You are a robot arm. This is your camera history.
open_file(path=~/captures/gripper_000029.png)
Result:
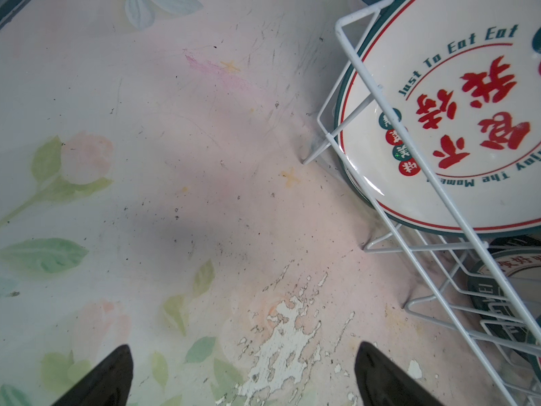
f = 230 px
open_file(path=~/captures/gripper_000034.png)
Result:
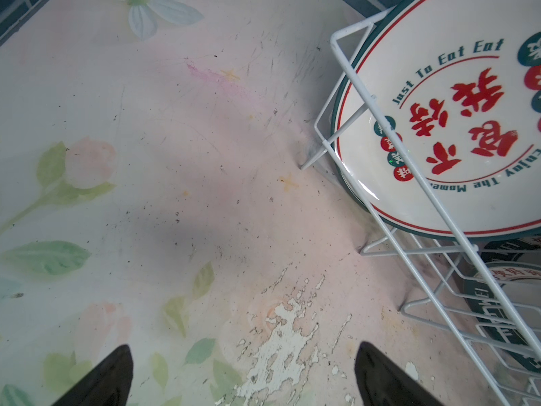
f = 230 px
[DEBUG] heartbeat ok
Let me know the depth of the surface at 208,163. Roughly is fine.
0.23m
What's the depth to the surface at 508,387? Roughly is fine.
0.30m
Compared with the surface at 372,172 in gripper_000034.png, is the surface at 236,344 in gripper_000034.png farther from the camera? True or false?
false
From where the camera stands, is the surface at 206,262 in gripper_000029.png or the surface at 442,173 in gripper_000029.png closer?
the surface at 206,262 in gripper_000029.png
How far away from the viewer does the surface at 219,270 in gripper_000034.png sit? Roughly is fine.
0.20m
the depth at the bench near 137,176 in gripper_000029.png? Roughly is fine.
0.19m
